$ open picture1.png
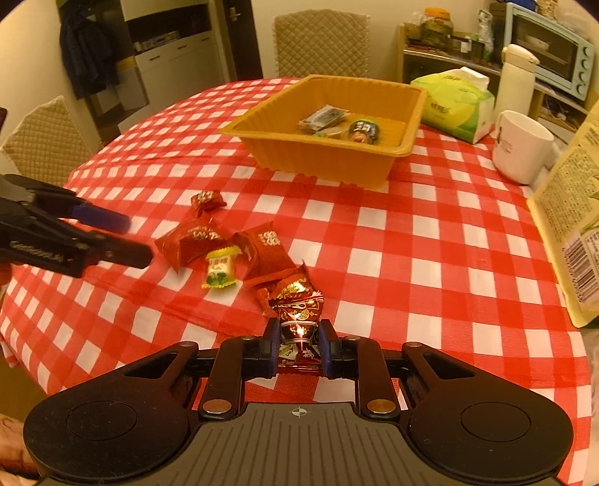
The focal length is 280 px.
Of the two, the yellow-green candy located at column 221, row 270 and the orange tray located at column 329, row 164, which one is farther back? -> orange tray
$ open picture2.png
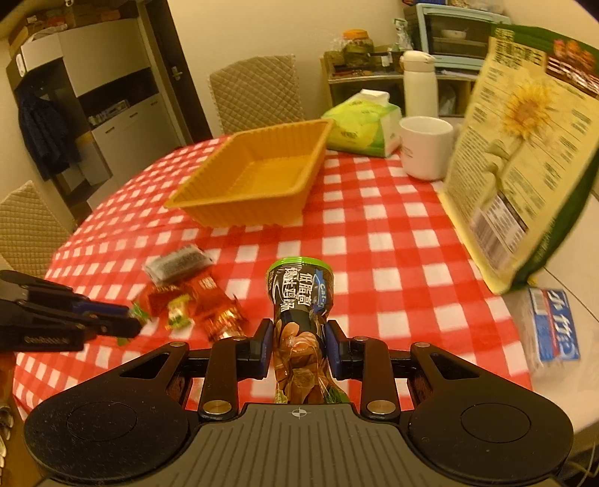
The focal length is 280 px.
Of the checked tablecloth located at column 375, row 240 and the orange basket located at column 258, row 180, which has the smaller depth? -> checked tablecloth
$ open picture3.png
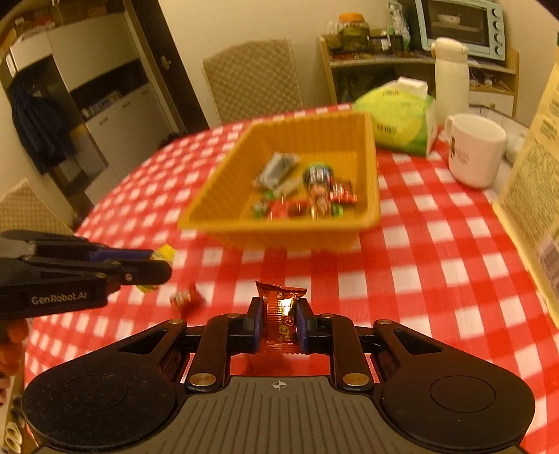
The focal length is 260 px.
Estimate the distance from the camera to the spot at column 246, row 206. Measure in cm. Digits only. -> 37.9
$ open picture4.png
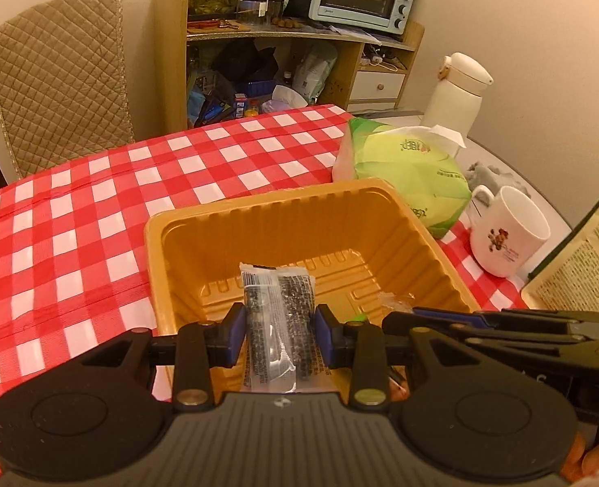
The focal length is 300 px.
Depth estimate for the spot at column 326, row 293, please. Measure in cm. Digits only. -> 26.2
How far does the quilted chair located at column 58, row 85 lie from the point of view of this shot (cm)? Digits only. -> 56.2
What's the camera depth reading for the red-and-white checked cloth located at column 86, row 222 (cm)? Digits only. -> 25.5
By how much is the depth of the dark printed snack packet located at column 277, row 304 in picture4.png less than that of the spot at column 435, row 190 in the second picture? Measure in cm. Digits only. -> 21.1
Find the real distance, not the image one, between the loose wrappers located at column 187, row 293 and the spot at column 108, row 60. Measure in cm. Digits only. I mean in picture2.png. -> 297.8
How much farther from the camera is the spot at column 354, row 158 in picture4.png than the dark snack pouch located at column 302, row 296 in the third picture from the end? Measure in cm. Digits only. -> 12.2
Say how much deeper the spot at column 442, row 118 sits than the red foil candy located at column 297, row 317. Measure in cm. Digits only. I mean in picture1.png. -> 22.8
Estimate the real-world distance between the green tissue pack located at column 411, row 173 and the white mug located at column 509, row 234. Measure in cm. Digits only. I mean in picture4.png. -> 13.1
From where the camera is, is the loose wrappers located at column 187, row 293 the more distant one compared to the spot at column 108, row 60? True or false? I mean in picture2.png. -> false
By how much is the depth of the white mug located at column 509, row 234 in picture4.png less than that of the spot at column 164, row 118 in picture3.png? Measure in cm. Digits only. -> 251.5
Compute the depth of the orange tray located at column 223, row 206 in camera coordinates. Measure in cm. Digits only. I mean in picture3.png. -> 34.3
